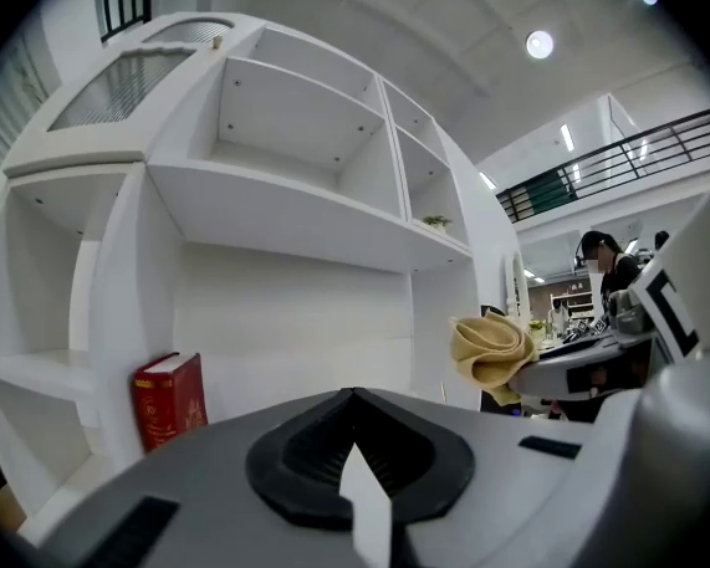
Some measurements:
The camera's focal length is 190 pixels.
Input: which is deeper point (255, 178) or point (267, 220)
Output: Probably point (267, 220).
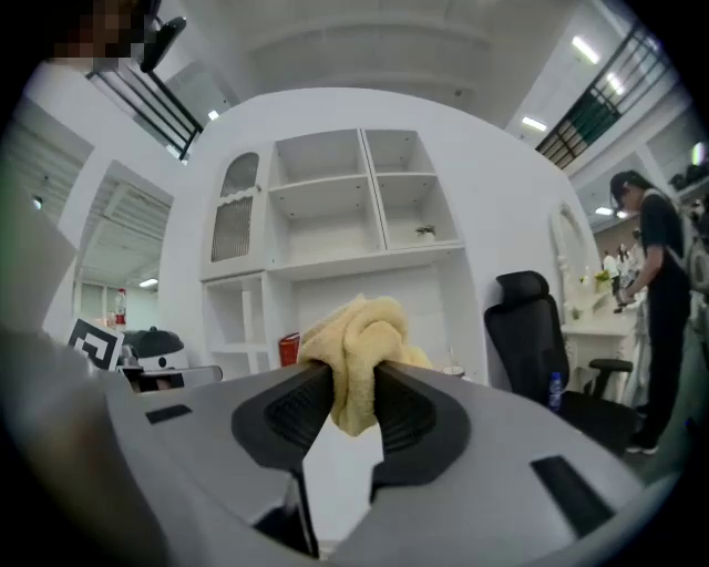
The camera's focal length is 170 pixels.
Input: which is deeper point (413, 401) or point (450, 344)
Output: Probably point (450, 344).
